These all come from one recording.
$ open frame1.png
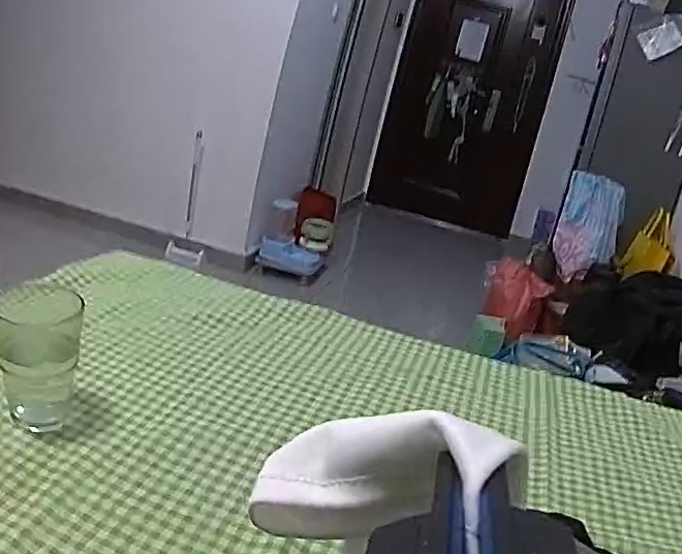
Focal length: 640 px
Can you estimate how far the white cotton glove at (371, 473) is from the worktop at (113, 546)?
From the worktop at (113, 546) to the white cotton glove at (371, 473) it is 0.35 metres.
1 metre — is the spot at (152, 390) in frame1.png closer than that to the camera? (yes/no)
Yes.
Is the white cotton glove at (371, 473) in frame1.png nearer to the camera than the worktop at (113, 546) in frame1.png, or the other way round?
Of the worktop at (113, 546) in frame1.png and the white cotton glove at (371, 473) in frame1.png, the shallower in depth is the white cotton glove.
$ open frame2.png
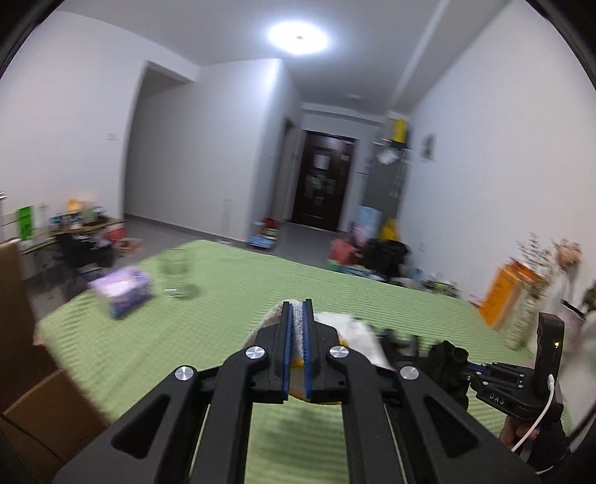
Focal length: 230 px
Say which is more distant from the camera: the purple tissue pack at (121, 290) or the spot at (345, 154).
Between the purple tissue pack at (121, 290) and the spot at (345, 154), the object deeper in the scene is the spot at (345, 154).
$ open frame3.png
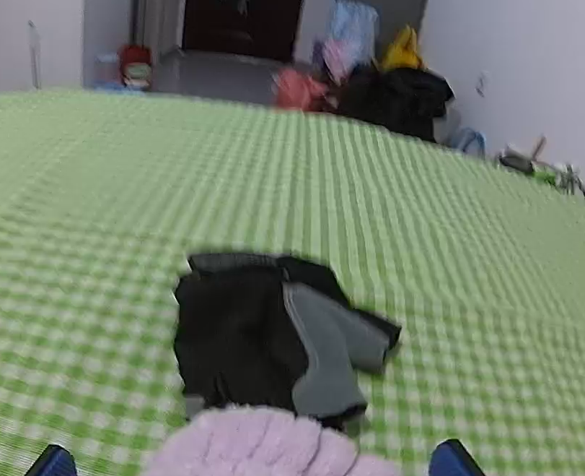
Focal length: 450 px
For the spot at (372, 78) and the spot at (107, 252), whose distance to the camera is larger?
Of the spot at (372, 78) and the spot at (107, 252), the more remote from the camera is the spot at (372, 78).
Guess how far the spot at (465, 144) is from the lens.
The picture puts the spot at (465, 144) at a depth of 1.78 metres.
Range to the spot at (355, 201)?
The depth of the spot at (355, 201) is 0.36 metres.
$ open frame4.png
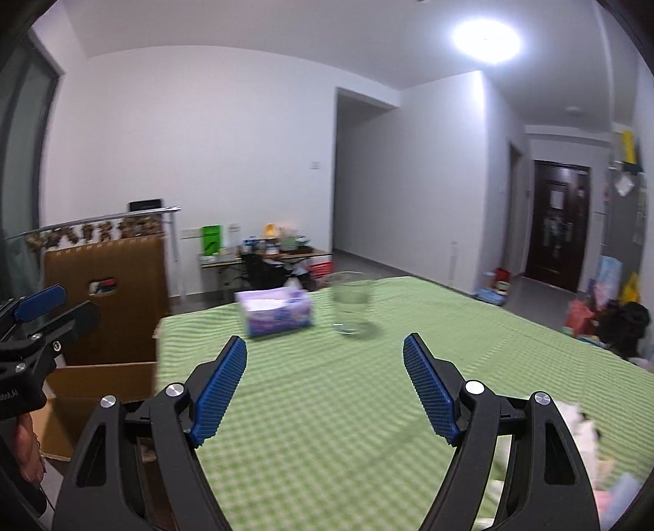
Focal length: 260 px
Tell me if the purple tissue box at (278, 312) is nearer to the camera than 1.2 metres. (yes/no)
Yes.
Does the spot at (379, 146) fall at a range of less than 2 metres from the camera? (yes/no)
No.
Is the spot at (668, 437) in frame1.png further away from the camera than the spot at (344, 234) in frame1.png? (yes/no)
No.
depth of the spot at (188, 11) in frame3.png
The camera is separated from the spot at (188, 11) in frame3.png by 4.19 metres.
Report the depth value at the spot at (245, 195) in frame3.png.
Seen from the camera, the spot at (245, 195) in frame3.png lies at a depth of 0.33 metres.
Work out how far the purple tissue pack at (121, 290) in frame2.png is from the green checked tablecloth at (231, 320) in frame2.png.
Between the purple tissue pack at (121, 290) in frame2.png and the green checked tablecloth at (231, 320) in frame2.png, the distance is 0.27 metres.
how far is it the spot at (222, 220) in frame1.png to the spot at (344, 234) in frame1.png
Measured in 3D, the distance from the spot at (222, 220) in frame1.png to the spot at (344, 234) in frame1.png is 1.24 metres.
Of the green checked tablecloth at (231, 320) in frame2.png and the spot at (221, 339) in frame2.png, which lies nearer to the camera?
Checking the green checked tablecloth at (231, 320) in frame2.png against the spot at (221, 339) in frame2.png, the one with less depth is the spot at (221, 339) in frame2.png.
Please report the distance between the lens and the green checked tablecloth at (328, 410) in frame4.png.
The scene depth at the green checked tablecloth at (328, 410) in frame4.png is 0.30 metres.
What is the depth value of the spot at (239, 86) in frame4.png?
The camera is separated from the spot at (239, 86) in frame4.png by 2.06 metres.
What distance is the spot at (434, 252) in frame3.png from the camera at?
The estimated depth of the spot at (434, 252) in frame3.png from the camera is 0.32 metres.
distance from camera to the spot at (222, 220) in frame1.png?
From the lens, the spot at (222, 220) in frame1.png is about 3.13 metres away.
